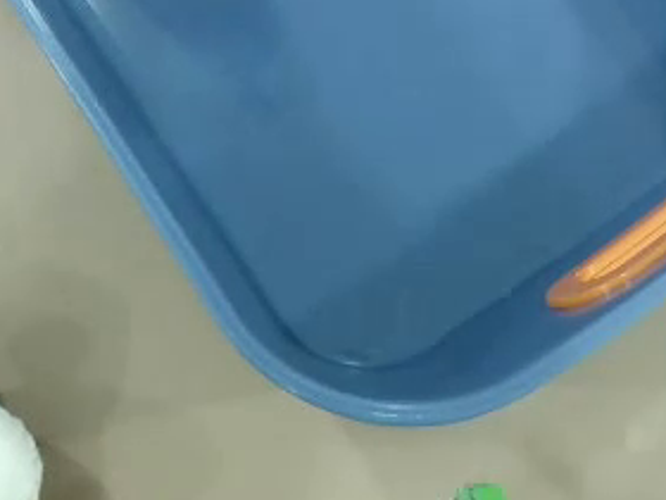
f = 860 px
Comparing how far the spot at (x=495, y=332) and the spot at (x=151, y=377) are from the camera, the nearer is the spot at (x=495, y=332).
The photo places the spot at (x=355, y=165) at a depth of 24.4 centimetres.
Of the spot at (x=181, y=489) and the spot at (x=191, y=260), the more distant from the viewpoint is the spot at (x=181, y=489).
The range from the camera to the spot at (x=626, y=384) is 24.1 centimetres.
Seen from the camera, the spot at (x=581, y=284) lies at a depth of 17.2 centimetres.
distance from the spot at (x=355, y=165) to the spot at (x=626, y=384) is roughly 10.1 centimetres
